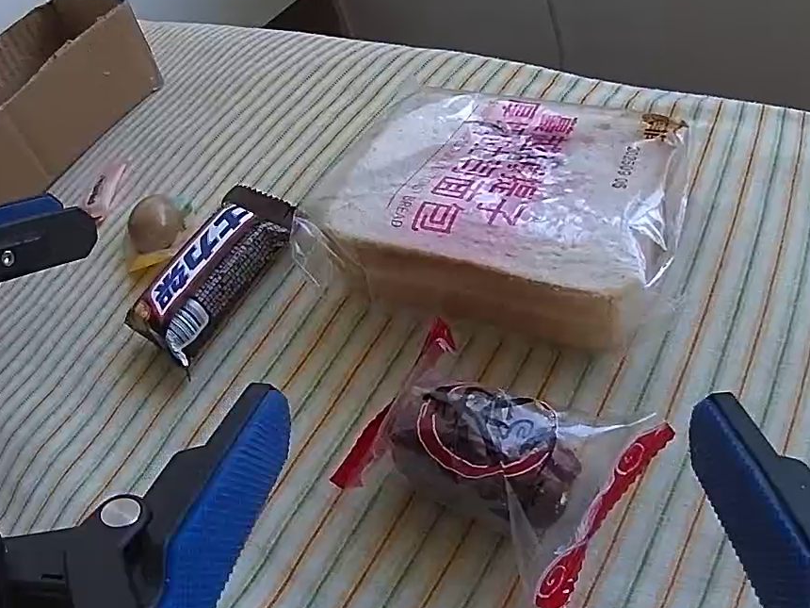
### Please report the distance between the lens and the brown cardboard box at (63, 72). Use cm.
25.2 cm

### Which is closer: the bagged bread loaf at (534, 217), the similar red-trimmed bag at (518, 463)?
the similar red-trimmed bag

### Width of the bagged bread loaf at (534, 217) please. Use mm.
109 mm

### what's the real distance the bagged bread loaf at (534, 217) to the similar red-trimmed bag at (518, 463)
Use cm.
6.3 cm

